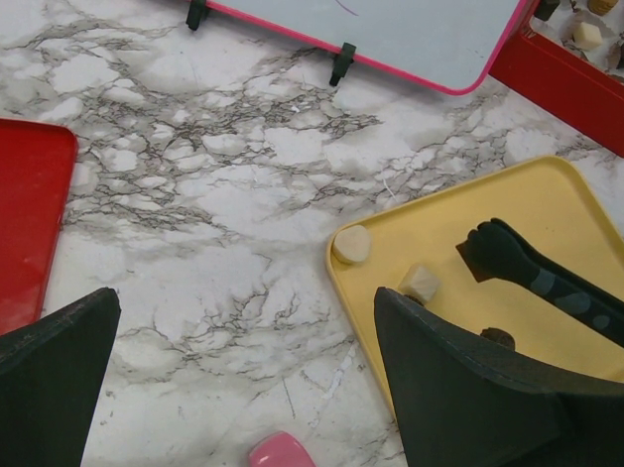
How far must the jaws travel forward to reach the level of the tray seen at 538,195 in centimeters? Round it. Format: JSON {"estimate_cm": 24}
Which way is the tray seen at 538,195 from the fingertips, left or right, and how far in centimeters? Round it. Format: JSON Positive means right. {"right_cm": 29}
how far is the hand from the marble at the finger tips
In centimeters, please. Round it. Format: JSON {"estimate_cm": 27}
